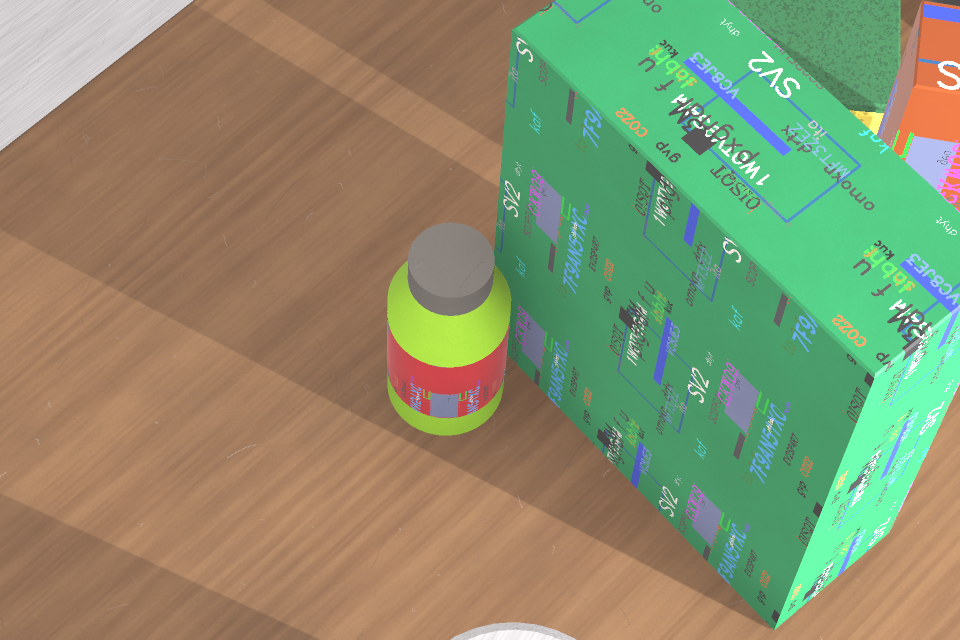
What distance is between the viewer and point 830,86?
36.34 inches

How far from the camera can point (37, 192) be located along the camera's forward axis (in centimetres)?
92.9

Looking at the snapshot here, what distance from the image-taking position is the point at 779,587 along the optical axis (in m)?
0.82

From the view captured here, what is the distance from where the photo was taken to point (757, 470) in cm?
77.9

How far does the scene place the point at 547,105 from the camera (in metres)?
0.74

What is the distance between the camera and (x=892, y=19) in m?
0.94

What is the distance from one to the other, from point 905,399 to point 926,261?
0.05 m

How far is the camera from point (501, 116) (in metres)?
0.95

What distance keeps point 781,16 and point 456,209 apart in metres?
0.15

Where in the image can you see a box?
[725,284]

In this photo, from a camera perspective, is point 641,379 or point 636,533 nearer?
point 641,379

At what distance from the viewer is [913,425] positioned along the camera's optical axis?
0.76 meters

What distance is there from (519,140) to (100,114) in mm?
241

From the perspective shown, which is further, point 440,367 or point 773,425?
point 440,367

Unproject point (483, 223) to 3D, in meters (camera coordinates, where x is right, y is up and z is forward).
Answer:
(0.001, 0.038, 0.930)

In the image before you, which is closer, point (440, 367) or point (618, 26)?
point (618, 26)

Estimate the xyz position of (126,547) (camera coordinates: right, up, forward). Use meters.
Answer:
(-0.129, -0.083, 0.859)

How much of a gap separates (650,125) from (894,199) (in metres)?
0.08
